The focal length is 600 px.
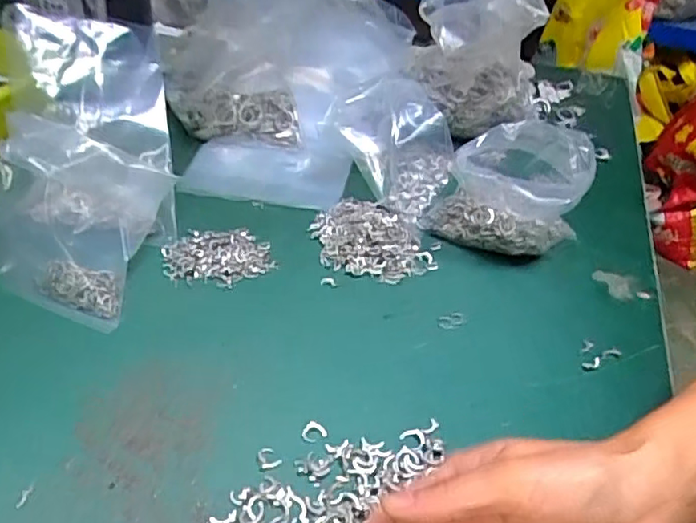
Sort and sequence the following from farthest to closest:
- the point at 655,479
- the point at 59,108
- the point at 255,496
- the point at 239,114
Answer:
the point at 239,114 > the point at 59,108 > the point at 255,496 > the point at 655,479

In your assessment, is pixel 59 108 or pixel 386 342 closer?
pixel 386 342

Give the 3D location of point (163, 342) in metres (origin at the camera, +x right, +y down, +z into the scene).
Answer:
(-0.127, 0.056, 0.413)

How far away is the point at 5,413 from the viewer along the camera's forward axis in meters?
0.37

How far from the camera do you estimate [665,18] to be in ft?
5.24

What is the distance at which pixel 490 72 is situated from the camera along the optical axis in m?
0.59

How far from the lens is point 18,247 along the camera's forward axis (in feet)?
1.49

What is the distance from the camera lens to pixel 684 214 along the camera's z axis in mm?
1724

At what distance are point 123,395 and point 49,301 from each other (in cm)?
10.6

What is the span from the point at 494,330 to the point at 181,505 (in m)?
0.24

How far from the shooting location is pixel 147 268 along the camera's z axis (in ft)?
1.57

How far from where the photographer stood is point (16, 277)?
44.5 cm

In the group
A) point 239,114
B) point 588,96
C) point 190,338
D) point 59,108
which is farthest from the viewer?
point 588,96

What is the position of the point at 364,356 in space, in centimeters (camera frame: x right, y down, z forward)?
(1.2, 6.7, 42.1)

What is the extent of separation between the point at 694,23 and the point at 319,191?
1587mm

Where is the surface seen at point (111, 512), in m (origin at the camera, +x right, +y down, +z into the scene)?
(-0.128, 0.136, 0.323)

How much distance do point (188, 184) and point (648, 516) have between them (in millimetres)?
456

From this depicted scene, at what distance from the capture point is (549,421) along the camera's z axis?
386 millimetres

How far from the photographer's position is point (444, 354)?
427 mm

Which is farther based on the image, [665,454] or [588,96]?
[588,96]

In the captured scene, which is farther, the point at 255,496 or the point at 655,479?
the point at 255,496

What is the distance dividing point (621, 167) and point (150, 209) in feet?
1.60

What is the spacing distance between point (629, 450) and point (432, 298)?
0.23 metres
